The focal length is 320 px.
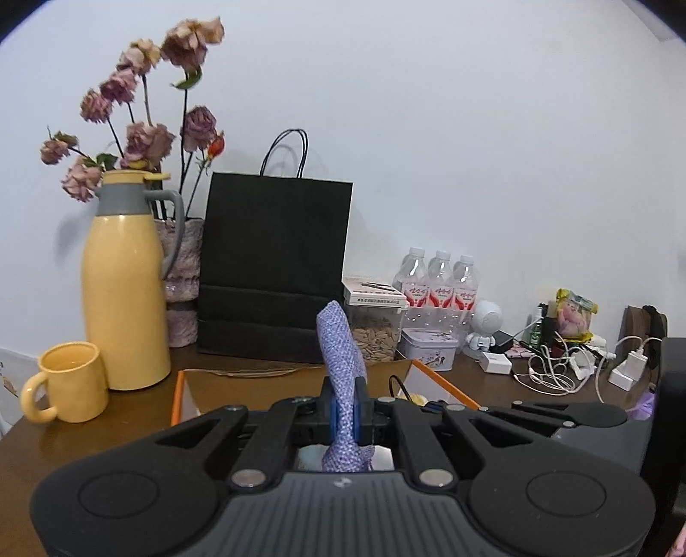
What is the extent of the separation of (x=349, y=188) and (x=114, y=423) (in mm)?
494

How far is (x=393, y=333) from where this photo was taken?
58.5 cm

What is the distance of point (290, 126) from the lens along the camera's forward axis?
560mm

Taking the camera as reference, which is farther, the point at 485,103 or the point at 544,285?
the point at 544,285

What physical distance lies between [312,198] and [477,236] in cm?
40.0

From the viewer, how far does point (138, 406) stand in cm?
35.3

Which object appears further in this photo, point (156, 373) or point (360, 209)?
point (360, 209)

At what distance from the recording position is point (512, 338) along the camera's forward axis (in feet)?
2.333

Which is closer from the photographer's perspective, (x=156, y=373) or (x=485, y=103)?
(x=156, y=373)

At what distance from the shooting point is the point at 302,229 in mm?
520

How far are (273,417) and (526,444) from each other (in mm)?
74

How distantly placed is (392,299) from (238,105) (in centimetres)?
50.0

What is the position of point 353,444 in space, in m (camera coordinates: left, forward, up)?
(-0.003, 0.104, -0.047)

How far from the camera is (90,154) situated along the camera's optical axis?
491 mm

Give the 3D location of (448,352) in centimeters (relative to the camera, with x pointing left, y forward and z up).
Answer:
(-20.4, 59.8, -8.4)

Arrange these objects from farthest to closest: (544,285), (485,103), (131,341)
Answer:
(544,285) > (485,103) > (131,341)

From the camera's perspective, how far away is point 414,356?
583mm

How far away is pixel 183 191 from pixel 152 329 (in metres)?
0.311

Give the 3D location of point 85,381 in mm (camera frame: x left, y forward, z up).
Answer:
(316, 287, -88)

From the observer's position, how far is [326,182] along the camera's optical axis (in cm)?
50.0

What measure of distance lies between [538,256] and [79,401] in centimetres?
97.8

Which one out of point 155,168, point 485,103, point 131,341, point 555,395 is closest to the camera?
point 131,341

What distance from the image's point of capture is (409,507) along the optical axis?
50 millimetres
